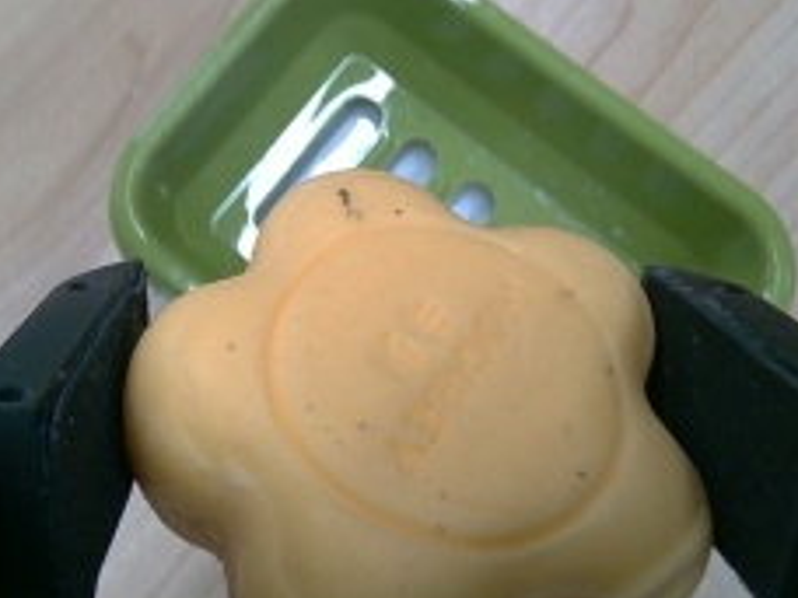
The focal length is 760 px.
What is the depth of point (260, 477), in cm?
6.7
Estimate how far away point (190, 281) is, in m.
0.155
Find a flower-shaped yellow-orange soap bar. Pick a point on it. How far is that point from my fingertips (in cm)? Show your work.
Where the fingertips would meet: pixel (383, 318), depth ≈ 11.2 cm
Flower-shaped yellow-orange soap bar: pixel (400, 438), depth ≈ 6.8 cm
Ahead = object depth − fingertip depth = 6.8 − 11.2 = -4.4 cm
Right of the fingertips ≈ -0.2 cm
Down from the fingertips ≈ 1.0 cm
Total distance = √(ahead² + right² + down²) = √((-4.4)² + (-0.2)² + 1.0²) = 4.5 cm
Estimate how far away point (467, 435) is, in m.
0.068
